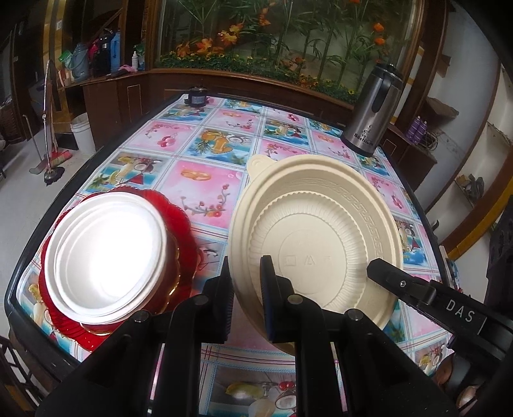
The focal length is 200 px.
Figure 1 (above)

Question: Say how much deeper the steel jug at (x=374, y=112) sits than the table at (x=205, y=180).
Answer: 9.2 centimeters

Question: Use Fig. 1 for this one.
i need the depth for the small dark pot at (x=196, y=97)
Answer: 51.4 centimeters

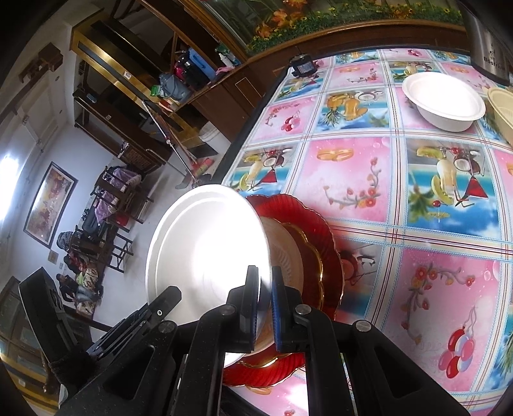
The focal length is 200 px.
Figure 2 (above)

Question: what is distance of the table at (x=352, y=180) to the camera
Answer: 21.5 centimeters

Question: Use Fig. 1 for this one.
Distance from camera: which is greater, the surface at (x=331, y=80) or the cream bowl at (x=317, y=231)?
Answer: the surface at (x=331, y=80)

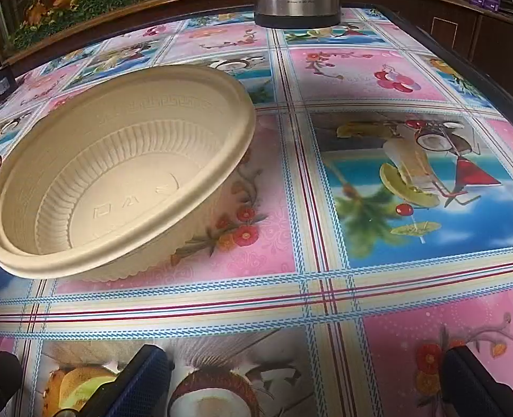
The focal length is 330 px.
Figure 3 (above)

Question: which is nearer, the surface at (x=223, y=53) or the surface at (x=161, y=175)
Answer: the surface at (x=161, y=175)

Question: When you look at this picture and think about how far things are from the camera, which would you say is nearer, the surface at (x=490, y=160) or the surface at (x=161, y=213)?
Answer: the surface at (x=161, y=213)

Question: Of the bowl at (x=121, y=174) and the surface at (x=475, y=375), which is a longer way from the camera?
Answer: the bowl at (x=121, y=174)

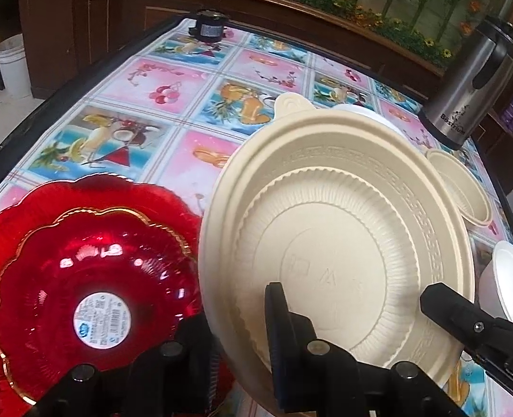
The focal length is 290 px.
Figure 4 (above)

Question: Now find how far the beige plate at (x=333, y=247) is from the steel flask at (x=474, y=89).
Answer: 53.3 centimeters

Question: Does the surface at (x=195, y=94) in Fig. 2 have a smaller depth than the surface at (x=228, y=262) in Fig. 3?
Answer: no

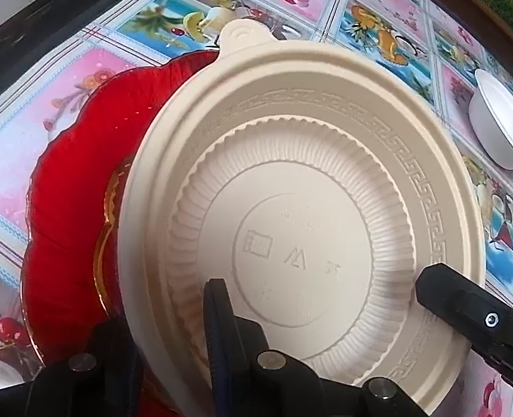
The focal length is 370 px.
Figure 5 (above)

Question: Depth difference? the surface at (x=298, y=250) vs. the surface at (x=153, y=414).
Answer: 6.3 centimeters

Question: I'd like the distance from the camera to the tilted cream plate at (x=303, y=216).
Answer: 15.8 centimeters

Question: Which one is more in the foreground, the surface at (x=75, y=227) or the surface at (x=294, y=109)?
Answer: the surface at (x=75, y=227)

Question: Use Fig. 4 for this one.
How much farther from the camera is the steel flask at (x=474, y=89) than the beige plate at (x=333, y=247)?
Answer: 26.5 centimeters

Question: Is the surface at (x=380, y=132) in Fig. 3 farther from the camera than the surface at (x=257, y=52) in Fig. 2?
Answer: no

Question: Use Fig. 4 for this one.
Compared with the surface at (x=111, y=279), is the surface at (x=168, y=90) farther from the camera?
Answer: yes

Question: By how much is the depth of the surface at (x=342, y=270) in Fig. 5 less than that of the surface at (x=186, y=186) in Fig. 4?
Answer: 11.7 centimeters

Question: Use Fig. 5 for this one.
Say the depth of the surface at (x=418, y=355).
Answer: 14.0 centimeters

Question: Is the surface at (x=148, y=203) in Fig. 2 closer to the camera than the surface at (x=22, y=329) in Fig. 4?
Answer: no

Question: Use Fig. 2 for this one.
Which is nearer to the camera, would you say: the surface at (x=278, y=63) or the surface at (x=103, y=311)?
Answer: the surface at (x=278, y=63)

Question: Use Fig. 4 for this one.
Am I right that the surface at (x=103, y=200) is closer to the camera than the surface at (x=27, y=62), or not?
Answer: yes

